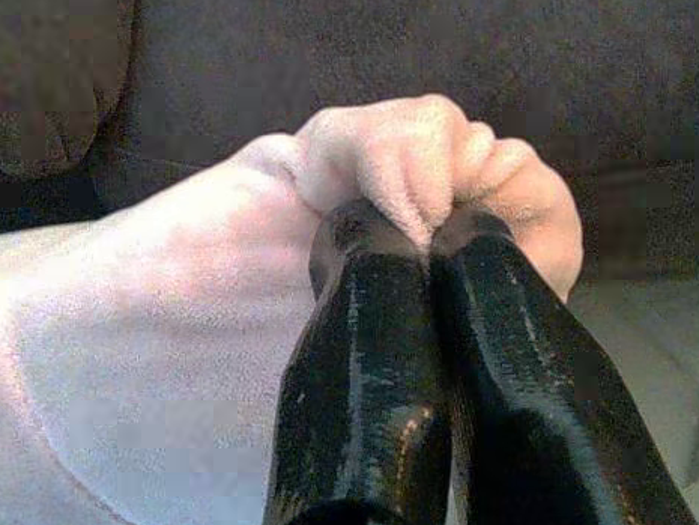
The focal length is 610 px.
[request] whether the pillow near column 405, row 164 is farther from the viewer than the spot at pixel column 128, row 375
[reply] No.
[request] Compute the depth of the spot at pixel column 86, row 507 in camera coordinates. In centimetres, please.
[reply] Around 12.8cm.
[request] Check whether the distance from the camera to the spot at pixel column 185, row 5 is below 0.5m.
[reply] Yes.
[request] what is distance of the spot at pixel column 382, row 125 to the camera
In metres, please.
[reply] Around 0.096m.
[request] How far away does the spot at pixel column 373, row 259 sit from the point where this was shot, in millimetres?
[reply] Around 73mm.
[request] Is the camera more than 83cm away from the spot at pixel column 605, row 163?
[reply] No.
